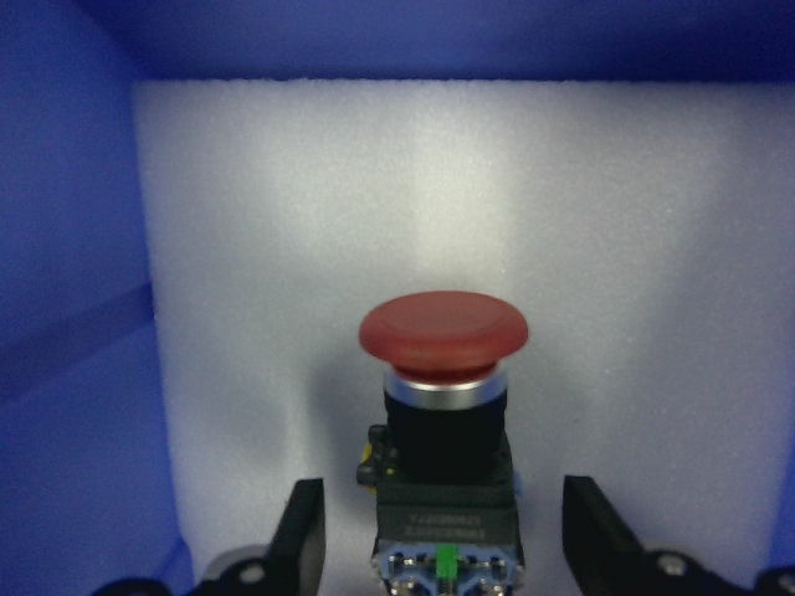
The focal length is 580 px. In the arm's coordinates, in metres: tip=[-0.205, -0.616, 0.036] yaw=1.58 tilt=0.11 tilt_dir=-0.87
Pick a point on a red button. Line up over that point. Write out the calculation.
Red button: at (437, 338)
Where the gripper would land: (442, 505)
Gap right in the picture ≈ -0.001 m
Gap up in the picture ≈ 0.053 m
Picture right, in the arm's axes = (cos(yaw), sin(yaw)) = (cos(1.58), sin(1.58)) = (-0.009, 1.000)
Picture up, in the arm's axes = (-sin(yaw), cos(yaw)) = (-1.000, -0.009)
Move = gap right × picture right + gap up × picture up = -0.001 × (-0.009, 1.000) + 0.053 × (-1.000, -0.009) = (-0.053, -0.001) m
New position = tip + move = (-0.205, -0.616) + (-0.053, -0.001) = (-0.258, -0.617) m
Length of the move = √((-0.053)² + (-0.001)²) = 0.053 m
Lined up already (within 0.02 m)? 0.053 ≥ 0.02, so no
